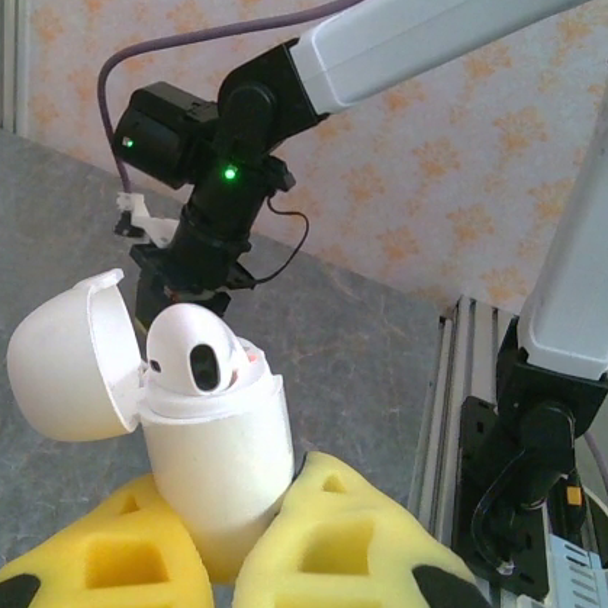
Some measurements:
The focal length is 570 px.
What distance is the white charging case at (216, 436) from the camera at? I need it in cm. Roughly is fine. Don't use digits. seven centimetres
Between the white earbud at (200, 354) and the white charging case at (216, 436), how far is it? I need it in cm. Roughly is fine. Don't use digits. one centimetre
